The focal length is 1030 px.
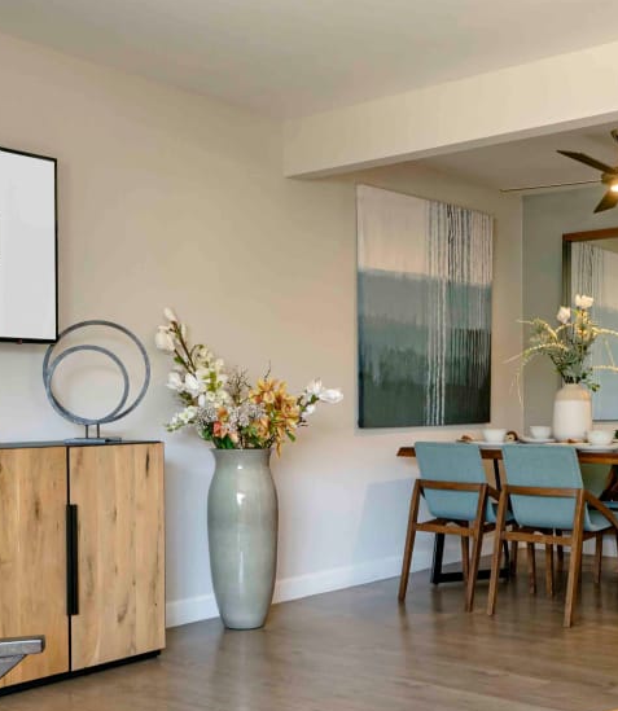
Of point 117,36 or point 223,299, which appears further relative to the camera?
point 223,299

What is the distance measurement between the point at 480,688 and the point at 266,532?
1287 mm

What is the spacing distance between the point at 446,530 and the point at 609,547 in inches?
82.8

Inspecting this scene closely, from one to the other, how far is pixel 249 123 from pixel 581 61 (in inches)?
65.4

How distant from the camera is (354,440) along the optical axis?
231 inches

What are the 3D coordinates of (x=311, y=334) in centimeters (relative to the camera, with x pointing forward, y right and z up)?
(559, 1, 11)

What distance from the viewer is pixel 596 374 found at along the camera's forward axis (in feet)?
23.5

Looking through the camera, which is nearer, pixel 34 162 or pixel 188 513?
pixel 34 162

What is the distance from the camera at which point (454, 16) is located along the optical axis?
3992 millimetres

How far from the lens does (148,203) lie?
4.69 metres

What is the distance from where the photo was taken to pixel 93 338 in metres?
4.40

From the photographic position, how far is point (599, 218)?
23.6 feet

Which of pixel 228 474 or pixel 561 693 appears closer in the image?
pixel 561 693

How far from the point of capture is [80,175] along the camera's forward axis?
4400mm

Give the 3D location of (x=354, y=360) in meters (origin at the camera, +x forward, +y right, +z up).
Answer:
(5.90, 0.25, -0.03)

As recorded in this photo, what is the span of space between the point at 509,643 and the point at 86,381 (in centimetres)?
212

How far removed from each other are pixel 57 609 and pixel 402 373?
3.05 meters

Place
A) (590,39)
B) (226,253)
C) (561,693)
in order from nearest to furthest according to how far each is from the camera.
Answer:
(561,693)
(590,39)
(226,253)

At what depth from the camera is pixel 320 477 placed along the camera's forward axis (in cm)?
561

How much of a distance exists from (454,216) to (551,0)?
293 cm

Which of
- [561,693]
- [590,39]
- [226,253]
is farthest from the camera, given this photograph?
[226,253]

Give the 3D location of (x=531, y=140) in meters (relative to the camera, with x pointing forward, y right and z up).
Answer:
(5.85, 1.23, 1.19)

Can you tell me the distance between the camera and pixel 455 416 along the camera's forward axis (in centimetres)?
672
